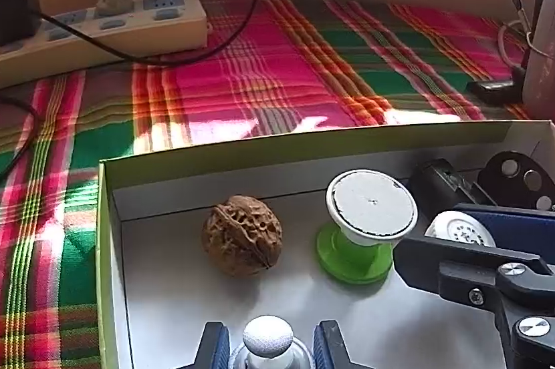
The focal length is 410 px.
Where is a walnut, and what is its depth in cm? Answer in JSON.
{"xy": [243, 235], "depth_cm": 14.2}
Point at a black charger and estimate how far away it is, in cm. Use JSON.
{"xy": [9, 2], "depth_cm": 22.5}
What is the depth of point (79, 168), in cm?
19.3
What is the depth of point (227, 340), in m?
0.118
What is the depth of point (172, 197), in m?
0.167
